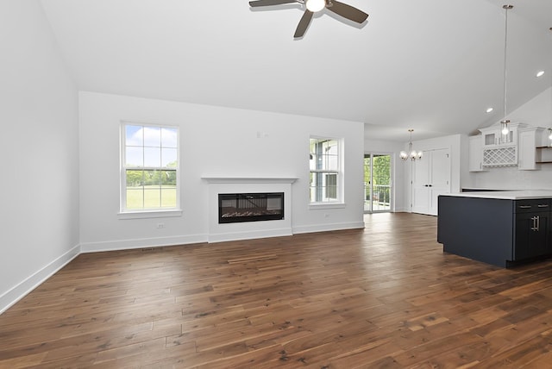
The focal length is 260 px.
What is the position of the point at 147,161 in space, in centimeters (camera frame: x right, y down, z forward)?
(-226, -40, 456)

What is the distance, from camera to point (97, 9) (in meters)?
3.08

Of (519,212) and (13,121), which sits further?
(519,212)

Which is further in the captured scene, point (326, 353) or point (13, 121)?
point (13, 121)

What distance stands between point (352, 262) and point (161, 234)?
319cm

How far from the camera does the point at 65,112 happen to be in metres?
3.54

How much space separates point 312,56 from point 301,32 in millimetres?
1411

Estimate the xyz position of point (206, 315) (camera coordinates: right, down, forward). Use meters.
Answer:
(-0.59, 1.11, 2.20)

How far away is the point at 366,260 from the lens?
3.68 m

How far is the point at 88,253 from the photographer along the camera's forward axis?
4.01 m

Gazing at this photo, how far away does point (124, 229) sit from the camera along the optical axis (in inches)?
169

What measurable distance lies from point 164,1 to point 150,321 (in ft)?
11.3

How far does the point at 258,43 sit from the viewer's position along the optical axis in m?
3.79

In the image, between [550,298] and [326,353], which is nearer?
[326,353]

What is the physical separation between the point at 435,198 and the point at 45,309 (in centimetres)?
940

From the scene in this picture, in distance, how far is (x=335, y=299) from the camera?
8.13 ft

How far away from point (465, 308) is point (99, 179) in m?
5.03

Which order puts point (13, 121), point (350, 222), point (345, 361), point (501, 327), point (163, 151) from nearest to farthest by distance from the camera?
point (345, 361)
point (501, 327)
point (13, 121)
point (163, 151)
point (350, 222)

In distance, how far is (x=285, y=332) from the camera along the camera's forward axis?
1938mm

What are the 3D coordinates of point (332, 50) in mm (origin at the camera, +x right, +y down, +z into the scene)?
(886, -2105, 4066)

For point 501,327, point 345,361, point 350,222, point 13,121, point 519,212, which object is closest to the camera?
point 345,361

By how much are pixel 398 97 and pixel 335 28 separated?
254cm

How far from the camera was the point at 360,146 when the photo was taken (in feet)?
20.4
